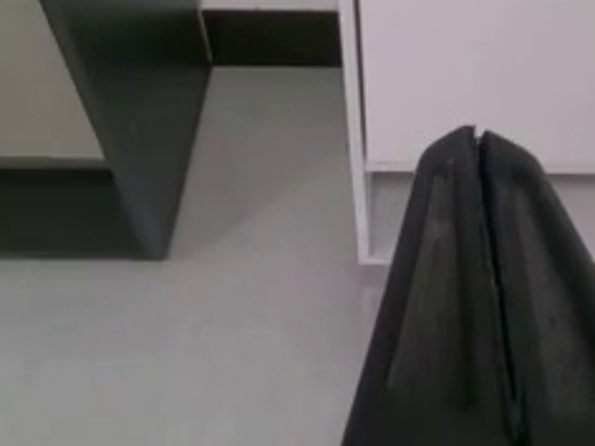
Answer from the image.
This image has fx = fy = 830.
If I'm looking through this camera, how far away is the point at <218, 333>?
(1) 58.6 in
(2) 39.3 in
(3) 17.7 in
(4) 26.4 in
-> 4
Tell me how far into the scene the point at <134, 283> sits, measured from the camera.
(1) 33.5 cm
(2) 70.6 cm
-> 2
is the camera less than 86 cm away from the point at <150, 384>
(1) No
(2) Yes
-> 2
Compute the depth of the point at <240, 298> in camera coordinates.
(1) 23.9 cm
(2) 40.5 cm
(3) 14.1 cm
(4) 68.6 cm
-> 4
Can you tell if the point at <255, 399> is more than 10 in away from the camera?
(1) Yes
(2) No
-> 1
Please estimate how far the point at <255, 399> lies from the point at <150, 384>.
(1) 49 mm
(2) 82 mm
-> 2
